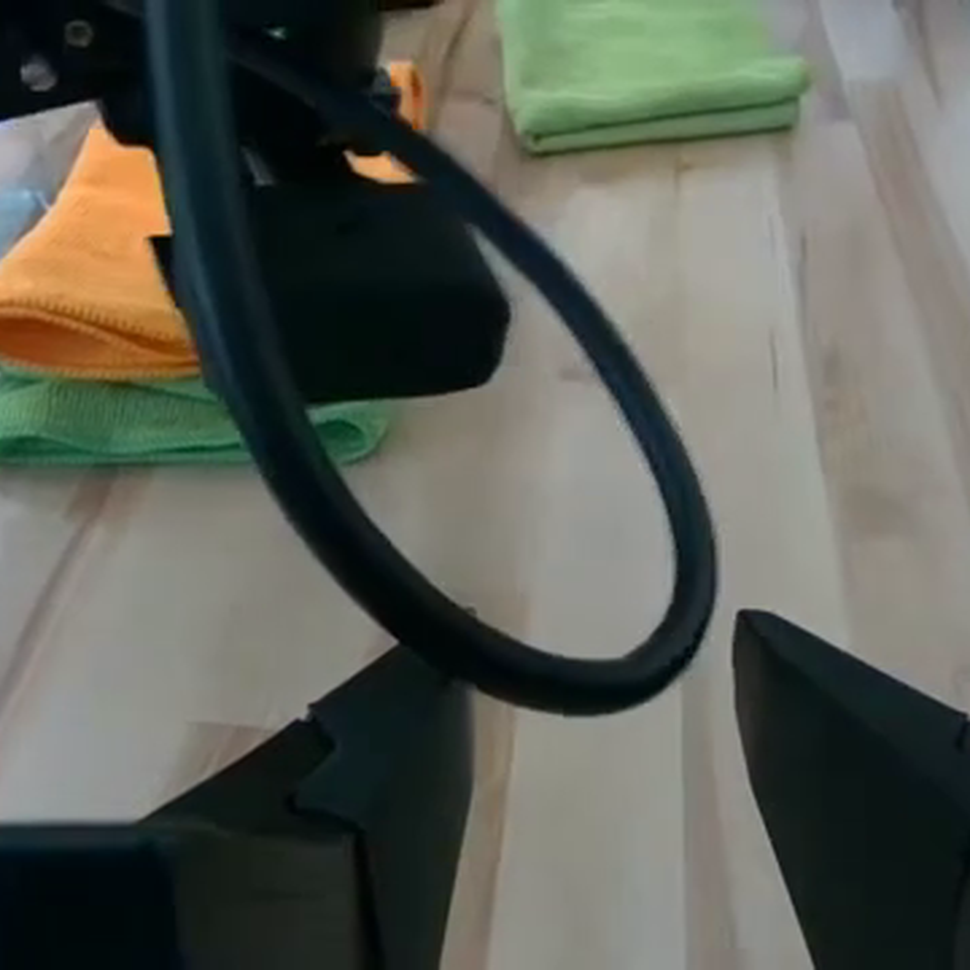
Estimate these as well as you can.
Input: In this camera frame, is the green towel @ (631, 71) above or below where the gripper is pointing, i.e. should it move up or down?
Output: up
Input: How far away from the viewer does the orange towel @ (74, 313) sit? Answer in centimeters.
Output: approximately 27.6 cm
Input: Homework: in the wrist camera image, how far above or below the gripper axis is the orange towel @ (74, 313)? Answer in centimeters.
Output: up 1.5 cm
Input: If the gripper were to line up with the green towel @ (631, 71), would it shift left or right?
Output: right
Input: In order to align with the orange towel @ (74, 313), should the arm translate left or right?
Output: left
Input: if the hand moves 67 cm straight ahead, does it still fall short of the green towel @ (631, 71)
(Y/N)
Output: N
